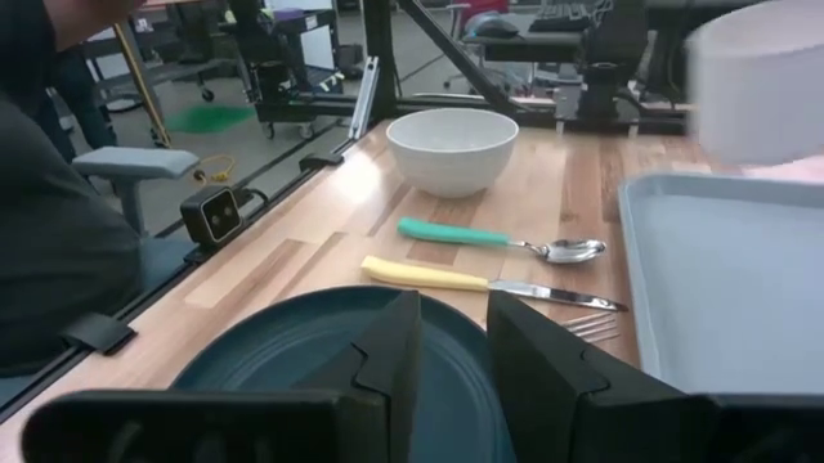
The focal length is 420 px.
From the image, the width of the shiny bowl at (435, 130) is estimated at 12.8 centimetres.
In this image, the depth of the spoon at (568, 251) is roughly 37.1 centimetres.
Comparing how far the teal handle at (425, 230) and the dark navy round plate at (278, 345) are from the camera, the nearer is the dark navy round plate.
